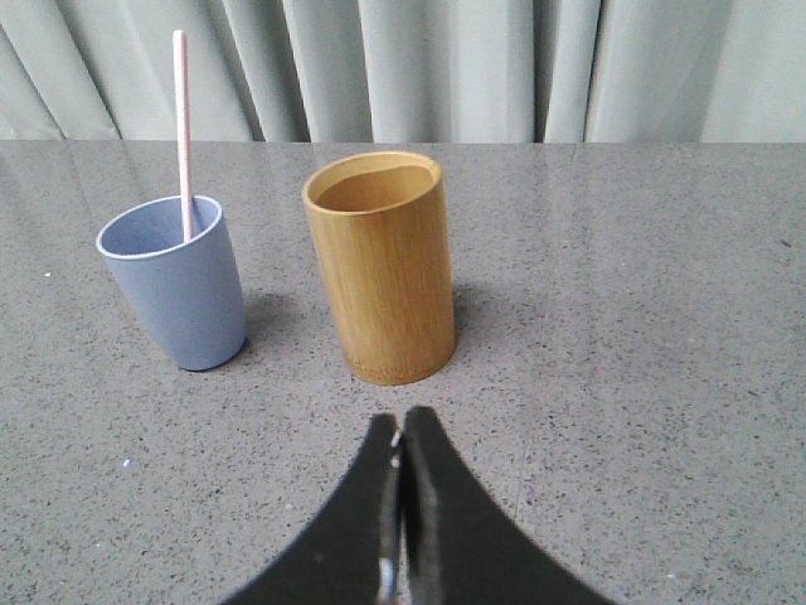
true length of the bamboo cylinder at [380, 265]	5.8 in
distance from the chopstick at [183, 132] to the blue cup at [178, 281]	4.0 in
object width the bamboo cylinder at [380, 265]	3.0 in
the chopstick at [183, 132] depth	16.0 in
